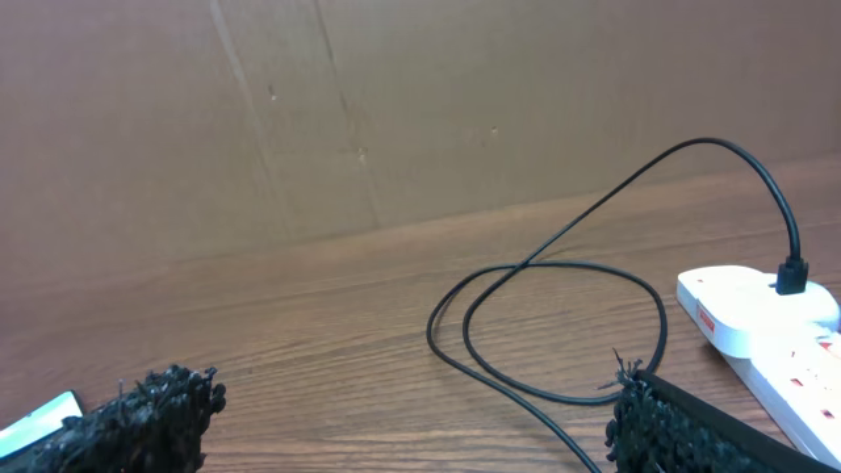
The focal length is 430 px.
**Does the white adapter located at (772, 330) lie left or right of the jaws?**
Right.

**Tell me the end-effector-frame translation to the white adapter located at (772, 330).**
21.3 cm to the right / 8.7 cm down / 13.7 cm forward.

